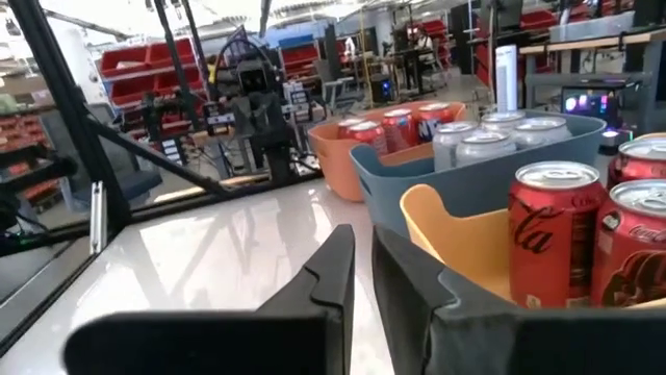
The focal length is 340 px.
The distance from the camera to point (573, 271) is 26.3 centimeters.
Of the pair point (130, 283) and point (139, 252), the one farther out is point (139, 252).
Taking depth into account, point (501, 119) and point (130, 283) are 59.6 centimeters apart.
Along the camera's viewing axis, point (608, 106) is 278.2 centimeters out.
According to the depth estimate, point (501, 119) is 45.9 centimeters from the camera.
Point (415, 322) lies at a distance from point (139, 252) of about 66.5 centimeters.
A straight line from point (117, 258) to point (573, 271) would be 68.2 centimeters long.
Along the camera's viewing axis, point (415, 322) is 7.2 centimeters out.
